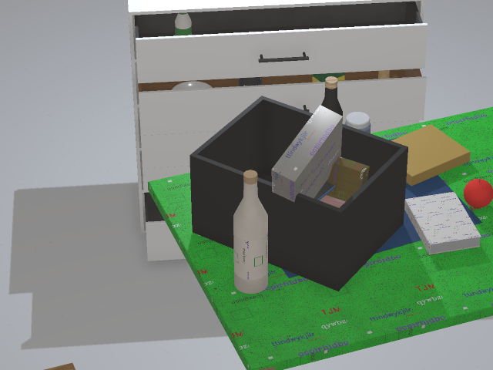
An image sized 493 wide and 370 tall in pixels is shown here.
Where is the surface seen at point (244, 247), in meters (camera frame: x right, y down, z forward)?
(-0.004, 0.136, 3.448)

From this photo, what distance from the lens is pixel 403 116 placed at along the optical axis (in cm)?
472.9

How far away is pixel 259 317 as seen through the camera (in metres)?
3.457

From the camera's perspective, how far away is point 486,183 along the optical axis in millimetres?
3749

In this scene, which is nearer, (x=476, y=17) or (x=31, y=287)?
(x=31, y=287)

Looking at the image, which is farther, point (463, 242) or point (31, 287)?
point (31, 287)

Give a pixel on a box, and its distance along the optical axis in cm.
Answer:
(310,156), 342.3 cm

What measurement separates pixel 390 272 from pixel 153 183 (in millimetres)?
658

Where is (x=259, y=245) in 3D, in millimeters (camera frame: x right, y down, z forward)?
(28, 132, 3449)

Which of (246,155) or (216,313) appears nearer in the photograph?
(216,313)

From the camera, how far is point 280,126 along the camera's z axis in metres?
3.779

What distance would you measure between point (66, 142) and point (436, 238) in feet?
7.249

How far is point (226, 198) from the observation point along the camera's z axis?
3581 mm

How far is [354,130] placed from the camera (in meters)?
3.655

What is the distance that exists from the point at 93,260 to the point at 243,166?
1.334 m

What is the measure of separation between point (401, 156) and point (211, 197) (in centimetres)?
44.4

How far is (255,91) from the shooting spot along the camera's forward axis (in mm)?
4630

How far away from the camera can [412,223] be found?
146.67 inches
